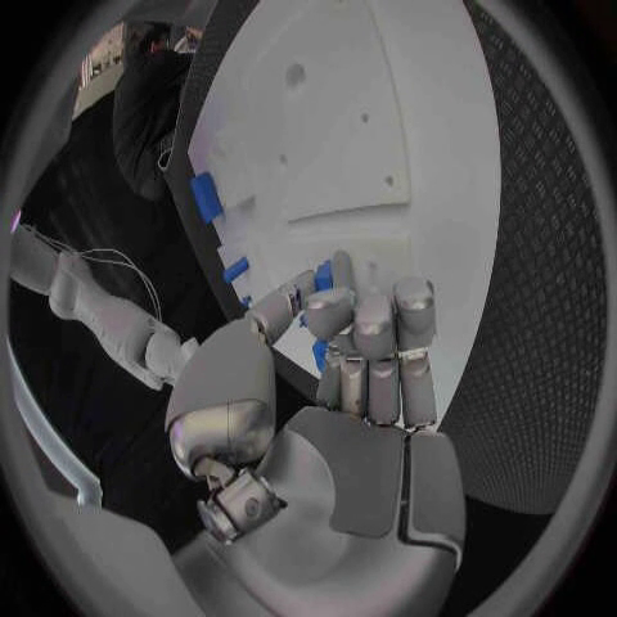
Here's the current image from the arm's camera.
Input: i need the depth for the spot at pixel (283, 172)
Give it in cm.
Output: 12.0 centimetres
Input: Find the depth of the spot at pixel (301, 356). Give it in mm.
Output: 295 millimetres
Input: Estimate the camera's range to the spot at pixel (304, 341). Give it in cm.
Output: 25.7 centimetres
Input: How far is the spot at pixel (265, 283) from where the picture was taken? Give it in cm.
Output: 22.6 centimetres
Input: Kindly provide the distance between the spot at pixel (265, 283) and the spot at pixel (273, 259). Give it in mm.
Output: 36 millimetres
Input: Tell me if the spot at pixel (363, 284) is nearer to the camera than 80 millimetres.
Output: No
